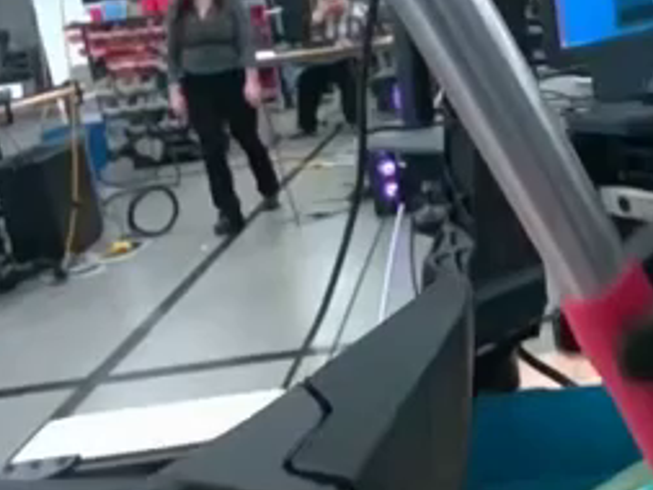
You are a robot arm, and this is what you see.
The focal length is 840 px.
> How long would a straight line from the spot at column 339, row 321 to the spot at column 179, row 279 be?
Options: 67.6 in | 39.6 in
39.6 in
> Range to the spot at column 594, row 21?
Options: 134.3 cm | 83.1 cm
83.1 cm
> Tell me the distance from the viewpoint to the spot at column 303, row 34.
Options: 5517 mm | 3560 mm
5517 mm
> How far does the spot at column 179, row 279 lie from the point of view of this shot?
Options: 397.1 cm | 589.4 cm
397.1 cm
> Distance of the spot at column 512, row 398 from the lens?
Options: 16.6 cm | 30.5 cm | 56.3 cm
56.3 cm
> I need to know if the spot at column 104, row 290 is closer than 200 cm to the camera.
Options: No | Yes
No
